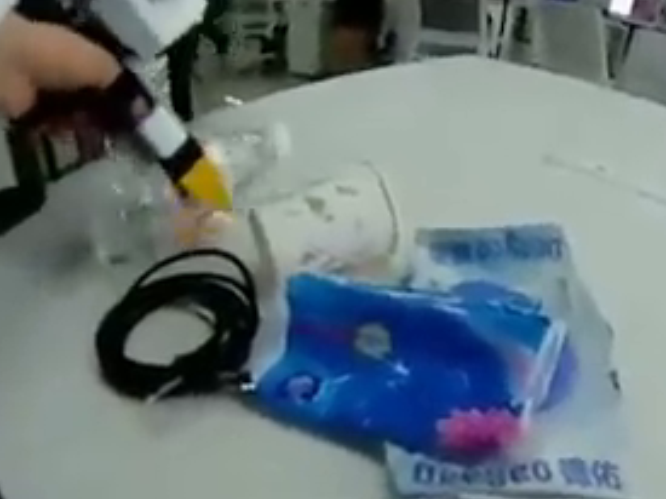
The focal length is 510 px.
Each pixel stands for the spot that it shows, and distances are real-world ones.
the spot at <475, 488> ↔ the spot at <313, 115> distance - 23 inches
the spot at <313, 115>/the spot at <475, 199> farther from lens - the spot at <313, 115>
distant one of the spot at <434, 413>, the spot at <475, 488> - the spot at <434, 413>
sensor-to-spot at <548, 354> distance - 8 inches
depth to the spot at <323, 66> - 166 inches
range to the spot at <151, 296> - 13 inches
